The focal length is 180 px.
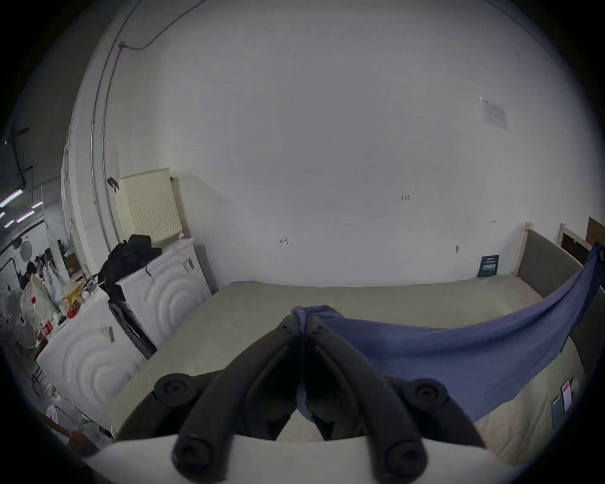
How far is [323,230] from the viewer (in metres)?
0.897

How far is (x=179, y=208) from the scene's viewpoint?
108.9 cm

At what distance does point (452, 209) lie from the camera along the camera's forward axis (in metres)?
0.684

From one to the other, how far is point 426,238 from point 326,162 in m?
0.625

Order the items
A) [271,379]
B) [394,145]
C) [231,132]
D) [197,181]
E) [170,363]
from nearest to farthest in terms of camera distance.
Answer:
[271,379]
[170,363]
[394,145]
[231,132]
[197,181]

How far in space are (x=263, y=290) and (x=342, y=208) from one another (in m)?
0.624

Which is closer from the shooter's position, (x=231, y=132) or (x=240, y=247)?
(x=231, y=132)

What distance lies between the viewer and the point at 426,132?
594mm

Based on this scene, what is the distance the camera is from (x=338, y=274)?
3.167ft

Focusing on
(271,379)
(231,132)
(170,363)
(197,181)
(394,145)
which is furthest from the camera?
(197,181)

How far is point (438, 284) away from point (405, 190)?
545 mm

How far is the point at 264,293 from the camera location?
964 millimetres

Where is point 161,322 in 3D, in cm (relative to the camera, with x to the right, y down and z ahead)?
(-76.2, 42.8, 70.1)

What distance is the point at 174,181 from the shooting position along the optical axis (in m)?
1.018

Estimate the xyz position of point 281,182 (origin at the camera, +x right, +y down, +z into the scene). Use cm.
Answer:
(-10.8, -30.3, 85.8)

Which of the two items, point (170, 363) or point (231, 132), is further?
point (231, 132)

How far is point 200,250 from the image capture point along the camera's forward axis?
1171 mm

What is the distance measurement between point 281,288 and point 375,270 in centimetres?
53.4

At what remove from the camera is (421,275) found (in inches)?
33.15

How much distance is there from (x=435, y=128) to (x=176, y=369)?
153.2 cm

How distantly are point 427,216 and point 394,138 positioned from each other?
15.87 inches

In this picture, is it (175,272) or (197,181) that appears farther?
(197,181)

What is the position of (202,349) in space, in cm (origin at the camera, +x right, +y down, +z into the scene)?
(-42.2, 44.6, 58.7)
